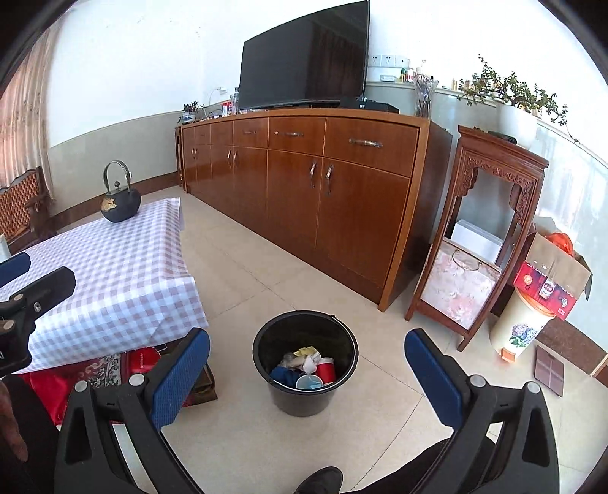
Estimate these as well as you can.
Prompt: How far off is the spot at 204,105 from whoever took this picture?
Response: 2.133 m

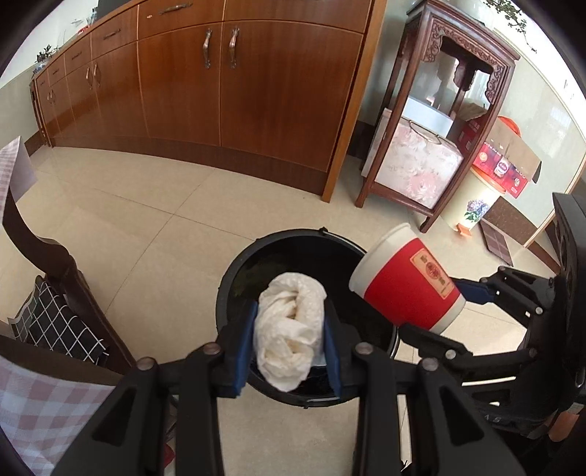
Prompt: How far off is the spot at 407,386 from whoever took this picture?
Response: 0.061 m

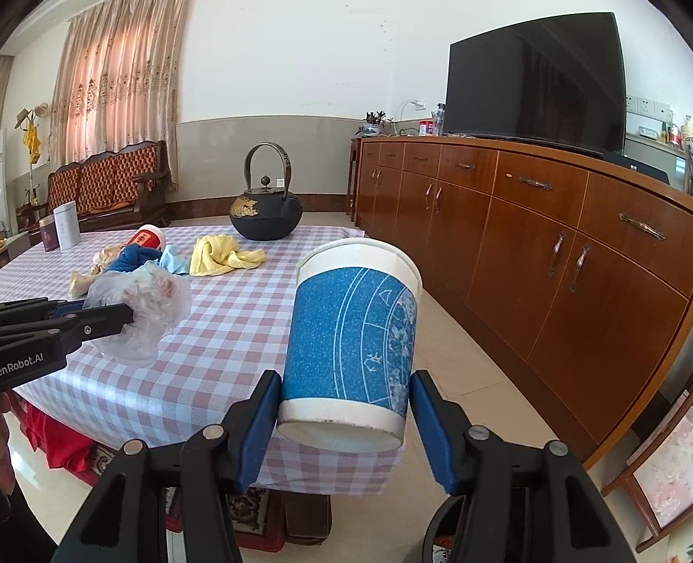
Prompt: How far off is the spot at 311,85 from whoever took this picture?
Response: 2.256 m

